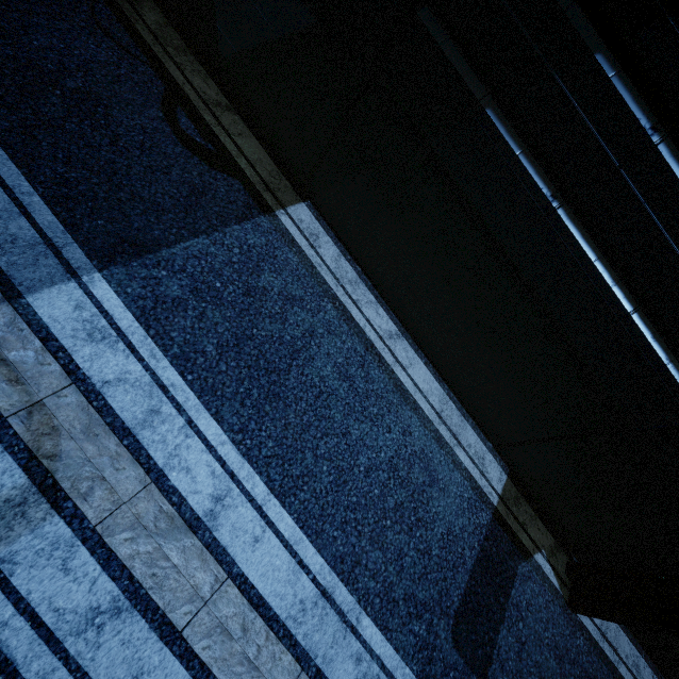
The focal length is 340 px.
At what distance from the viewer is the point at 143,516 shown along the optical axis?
3292 mm

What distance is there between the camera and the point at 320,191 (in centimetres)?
598

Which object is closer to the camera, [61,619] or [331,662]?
[61,619]

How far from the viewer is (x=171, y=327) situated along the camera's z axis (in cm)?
411

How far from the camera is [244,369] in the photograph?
4.40 m

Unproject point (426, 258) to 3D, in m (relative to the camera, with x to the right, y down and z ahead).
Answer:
(1.37, -1.29, 5.39)

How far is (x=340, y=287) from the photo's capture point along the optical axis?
5.85 m

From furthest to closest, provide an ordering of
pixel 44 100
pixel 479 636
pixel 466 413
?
pixel 466 413
pixel 479 636
pixel 44 100

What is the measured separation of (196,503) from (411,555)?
119 inches

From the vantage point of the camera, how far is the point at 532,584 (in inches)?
226

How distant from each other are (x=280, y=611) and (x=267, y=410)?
84.9 inches

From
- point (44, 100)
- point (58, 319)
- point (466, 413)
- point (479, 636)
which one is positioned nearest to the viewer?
point (58, 319)

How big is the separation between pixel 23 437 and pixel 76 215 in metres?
2.53

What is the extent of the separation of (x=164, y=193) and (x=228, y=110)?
2.41 metres

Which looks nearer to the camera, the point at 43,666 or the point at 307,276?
the point at 43,666

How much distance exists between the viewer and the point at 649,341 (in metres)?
3.96

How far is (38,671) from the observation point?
263 centimetres

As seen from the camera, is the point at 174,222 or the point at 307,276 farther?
the point at 307,276

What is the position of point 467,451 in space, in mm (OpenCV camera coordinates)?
(2286, 1998, 6067)

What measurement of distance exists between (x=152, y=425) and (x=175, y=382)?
510 mm

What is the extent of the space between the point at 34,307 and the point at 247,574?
140 inches

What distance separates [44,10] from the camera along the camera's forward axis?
475 centimetres

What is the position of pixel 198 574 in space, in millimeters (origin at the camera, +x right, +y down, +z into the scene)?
(-1391, 2315, 3362)
